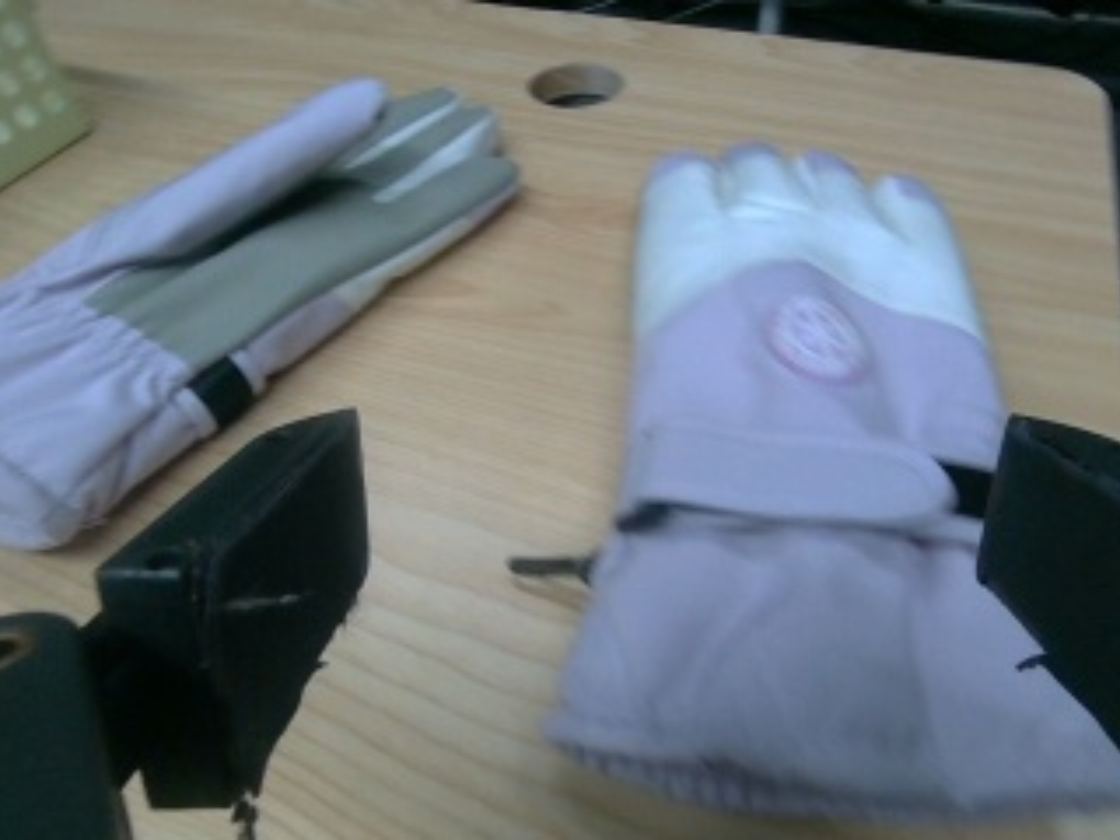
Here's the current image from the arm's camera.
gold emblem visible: 0.
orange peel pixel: No orange peel visible.
